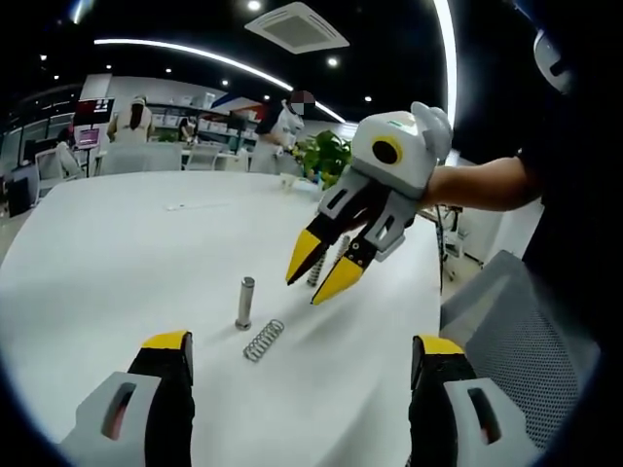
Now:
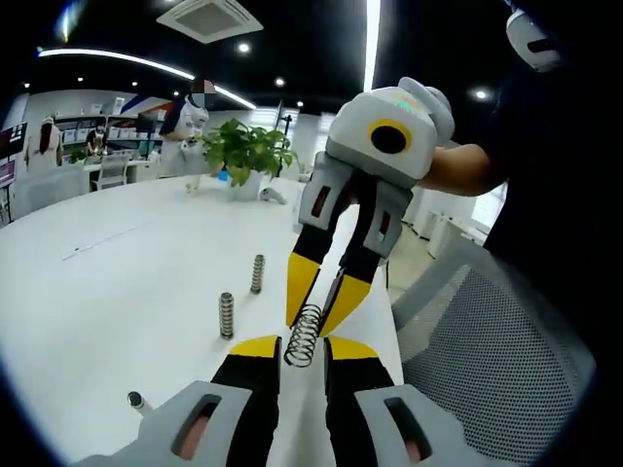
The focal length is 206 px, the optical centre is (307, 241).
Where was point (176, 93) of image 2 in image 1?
[267, 97]
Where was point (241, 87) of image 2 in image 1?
[331, 99]
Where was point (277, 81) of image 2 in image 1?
[366, 97]
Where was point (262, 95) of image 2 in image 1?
[350, 110]
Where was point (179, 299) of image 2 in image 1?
[275, 256]
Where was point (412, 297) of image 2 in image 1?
[459, 299]
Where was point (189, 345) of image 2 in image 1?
[279, 284]
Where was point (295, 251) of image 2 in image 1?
moved
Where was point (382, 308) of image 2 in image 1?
[432, 304]
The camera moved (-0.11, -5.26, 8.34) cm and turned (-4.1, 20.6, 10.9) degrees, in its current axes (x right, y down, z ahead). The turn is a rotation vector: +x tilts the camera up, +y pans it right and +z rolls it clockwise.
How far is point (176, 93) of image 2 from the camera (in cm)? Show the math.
Match in image 1: (267, 97)
Lens distortion: too large to triangulate
Estimated depth ~ 321.3 cm
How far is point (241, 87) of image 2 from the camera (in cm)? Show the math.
Match in image 1: (331, 99)
Lens distortion: too large to triangulate
Estimated depth ~ 356.5 cm
